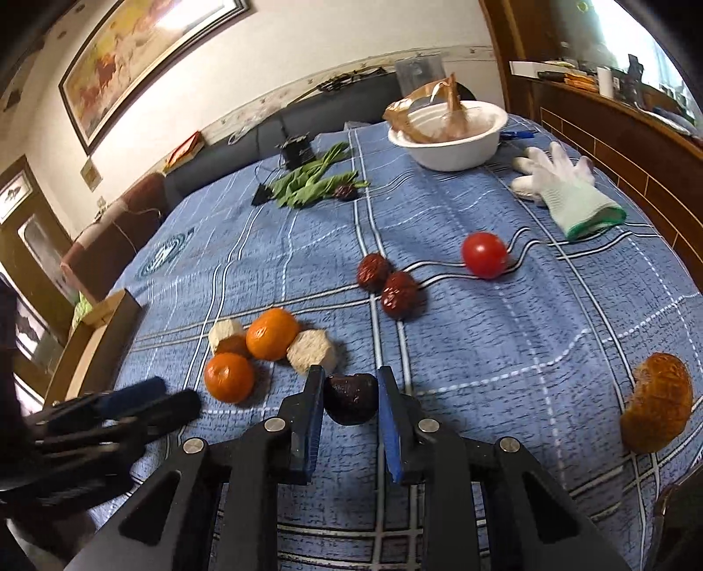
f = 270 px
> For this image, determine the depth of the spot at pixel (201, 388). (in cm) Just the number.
17.6
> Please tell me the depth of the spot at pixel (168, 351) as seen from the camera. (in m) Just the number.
0.220
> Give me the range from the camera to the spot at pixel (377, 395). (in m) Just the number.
0.113
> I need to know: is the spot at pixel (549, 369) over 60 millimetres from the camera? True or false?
true
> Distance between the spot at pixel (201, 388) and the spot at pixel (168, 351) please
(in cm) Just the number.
8.0
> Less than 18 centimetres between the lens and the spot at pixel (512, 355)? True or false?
true
